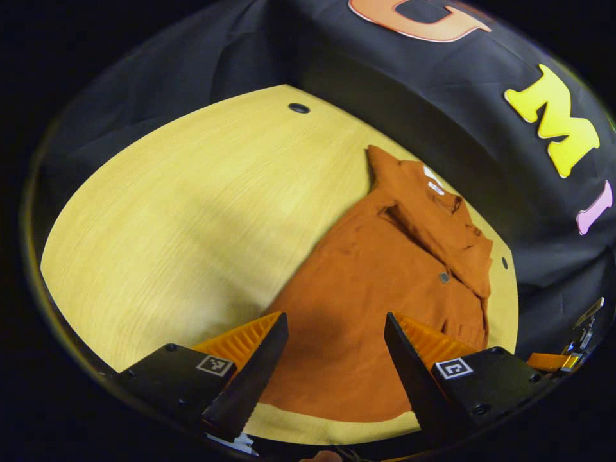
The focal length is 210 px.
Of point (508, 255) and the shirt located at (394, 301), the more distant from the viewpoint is point (508, 255).
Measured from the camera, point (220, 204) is 0.23 metres away.
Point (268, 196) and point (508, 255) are 0.88 metres apart.
